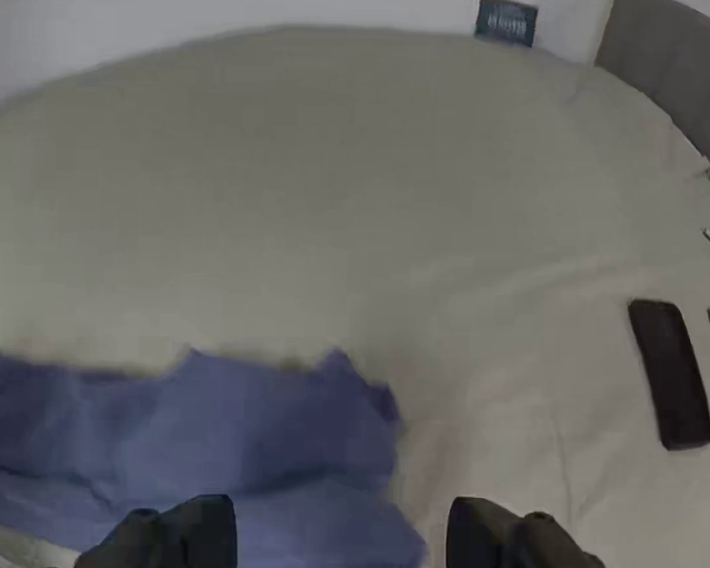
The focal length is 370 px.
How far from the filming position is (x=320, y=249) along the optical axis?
12.99 inches

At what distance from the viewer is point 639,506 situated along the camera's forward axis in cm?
19.1

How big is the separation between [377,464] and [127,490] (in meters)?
0.165

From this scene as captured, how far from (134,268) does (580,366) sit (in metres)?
0.414

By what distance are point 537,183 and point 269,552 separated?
0.440 metres

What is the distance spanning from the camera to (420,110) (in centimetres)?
49.4

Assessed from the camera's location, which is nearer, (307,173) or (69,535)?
(69,535)

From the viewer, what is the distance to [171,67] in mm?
686

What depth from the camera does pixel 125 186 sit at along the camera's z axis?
0.397m

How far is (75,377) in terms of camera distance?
0.241m

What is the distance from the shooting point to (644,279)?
1.052ft

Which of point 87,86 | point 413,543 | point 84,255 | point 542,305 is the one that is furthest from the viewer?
point 87,86

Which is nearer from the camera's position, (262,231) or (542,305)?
(542,305)

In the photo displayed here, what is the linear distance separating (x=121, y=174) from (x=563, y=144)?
60.3 cm

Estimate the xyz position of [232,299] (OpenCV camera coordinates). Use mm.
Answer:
(-102, 11, 298)

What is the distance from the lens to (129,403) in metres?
0.218

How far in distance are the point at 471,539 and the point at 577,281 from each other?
1.007ft

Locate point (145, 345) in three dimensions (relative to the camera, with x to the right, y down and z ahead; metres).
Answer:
(-0.174, 0.046, 0.271)

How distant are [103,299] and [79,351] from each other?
0.055 metres

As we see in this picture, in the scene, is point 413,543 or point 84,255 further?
point 84,255

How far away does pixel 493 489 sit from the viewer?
211 mm

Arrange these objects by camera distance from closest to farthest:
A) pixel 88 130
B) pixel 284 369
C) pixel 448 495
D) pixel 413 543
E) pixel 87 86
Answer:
1. pixel 413 543
2. pixel 448 495
3. pixel 284 369
4. pixel 88 130
5. pixel 87 86

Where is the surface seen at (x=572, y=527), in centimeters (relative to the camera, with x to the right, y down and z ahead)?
(15.5, 16.2, 18.9)
